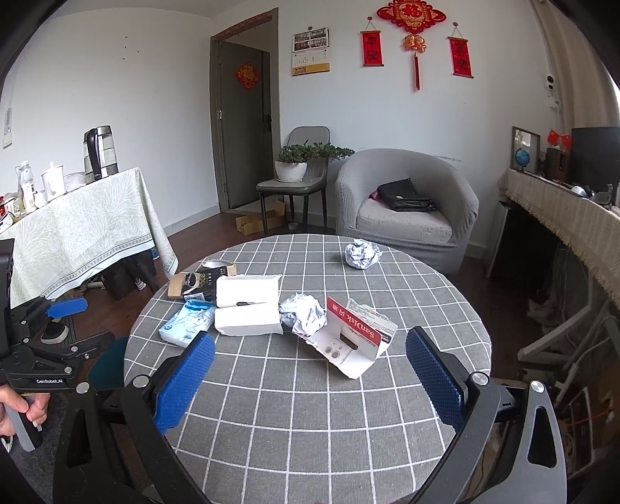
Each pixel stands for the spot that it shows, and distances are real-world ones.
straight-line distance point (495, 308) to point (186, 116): 2859 mm.
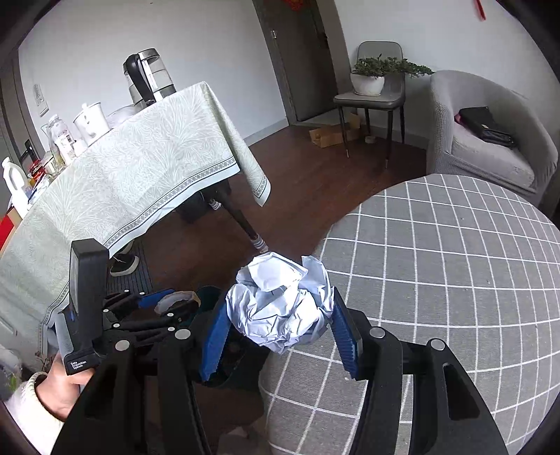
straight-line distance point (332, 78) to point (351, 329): 2984 mm.
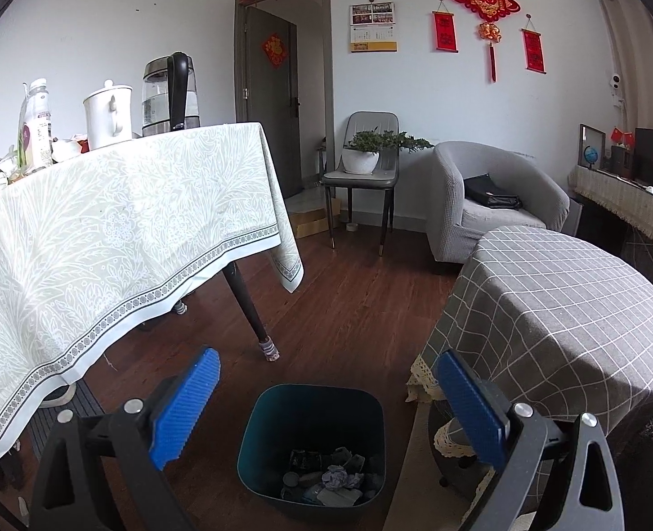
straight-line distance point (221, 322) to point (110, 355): 529 mm.
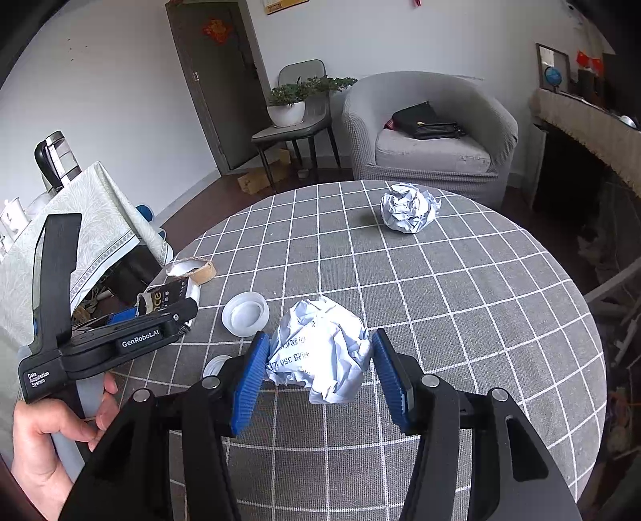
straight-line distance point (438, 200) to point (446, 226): 56 mm.
